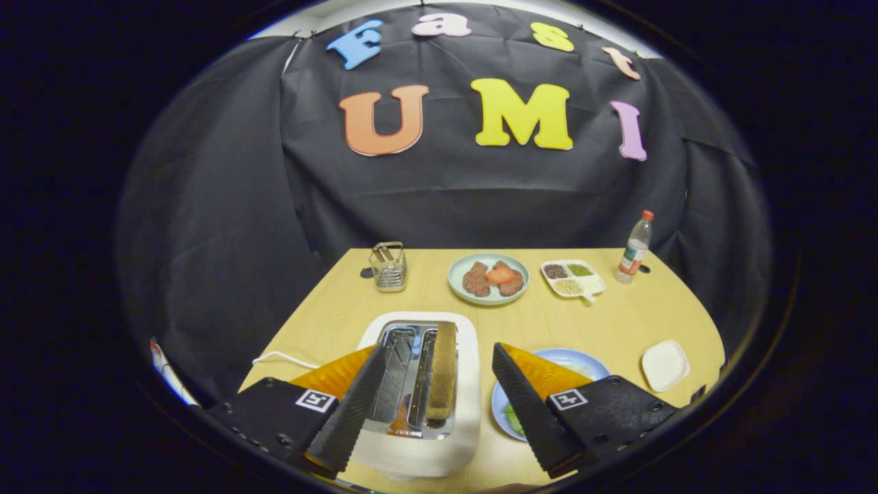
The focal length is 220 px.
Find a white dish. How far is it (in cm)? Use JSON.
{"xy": [485, 258], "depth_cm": 61.7}
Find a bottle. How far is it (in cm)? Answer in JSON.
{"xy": [632, 259], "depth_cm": 43.5}
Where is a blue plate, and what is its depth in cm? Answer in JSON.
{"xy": [568, 357], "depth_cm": 29.1}
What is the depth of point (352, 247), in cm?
84.1
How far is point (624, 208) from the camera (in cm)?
70.3
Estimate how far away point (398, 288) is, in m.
0.52
